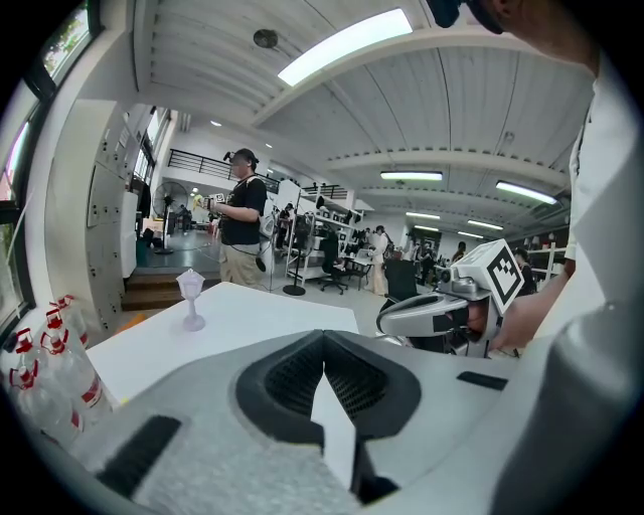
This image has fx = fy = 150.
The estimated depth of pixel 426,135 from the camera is 1.7 m.
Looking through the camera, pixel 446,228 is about 4.5 m away.
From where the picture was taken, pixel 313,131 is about 2.3 m away.
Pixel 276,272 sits 3.3 m from the camera.
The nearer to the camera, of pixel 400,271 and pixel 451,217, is pixel 400,271.
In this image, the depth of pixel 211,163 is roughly 5.3 m.
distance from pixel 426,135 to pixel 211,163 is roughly 7.7 m
